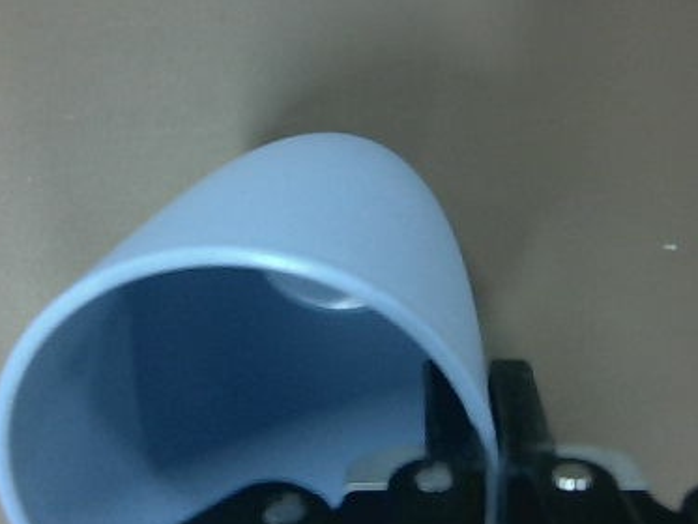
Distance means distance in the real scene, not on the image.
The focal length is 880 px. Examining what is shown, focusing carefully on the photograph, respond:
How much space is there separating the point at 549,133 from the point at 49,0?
141 millimetres

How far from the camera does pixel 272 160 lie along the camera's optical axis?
210mm

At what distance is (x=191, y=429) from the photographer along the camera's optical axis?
0.20 m

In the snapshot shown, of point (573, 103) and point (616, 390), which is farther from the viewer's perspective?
point (616, 390)

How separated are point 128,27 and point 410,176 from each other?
8.7cm

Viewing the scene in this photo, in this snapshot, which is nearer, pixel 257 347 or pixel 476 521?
pixel 476 521

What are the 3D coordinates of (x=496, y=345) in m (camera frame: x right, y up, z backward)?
(0.043, -0.024, -0.256)

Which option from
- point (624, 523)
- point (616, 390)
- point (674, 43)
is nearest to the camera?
point (624, 523)

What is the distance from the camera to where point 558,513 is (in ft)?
0.37

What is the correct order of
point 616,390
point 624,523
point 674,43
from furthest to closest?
point 616,390 → point 674,43 → point 624,523

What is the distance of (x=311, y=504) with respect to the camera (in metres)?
0.11

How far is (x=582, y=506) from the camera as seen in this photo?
0.360 ft

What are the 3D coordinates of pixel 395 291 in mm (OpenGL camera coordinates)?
(8, -5, -143)

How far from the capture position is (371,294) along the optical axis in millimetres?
138

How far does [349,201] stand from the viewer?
0.18 m

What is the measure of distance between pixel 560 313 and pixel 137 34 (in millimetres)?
142

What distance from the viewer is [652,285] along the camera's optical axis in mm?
249

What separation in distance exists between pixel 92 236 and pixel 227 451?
8.4 centimetres

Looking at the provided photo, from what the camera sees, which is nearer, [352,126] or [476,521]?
[476,521]

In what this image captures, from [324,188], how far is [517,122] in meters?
0.08

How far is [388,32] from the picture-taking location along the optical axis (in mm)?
235

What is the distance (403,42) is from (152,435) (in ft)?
0.39

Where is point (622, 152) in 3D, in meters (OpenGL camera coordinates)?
(0.077, 0.031, -0.240)
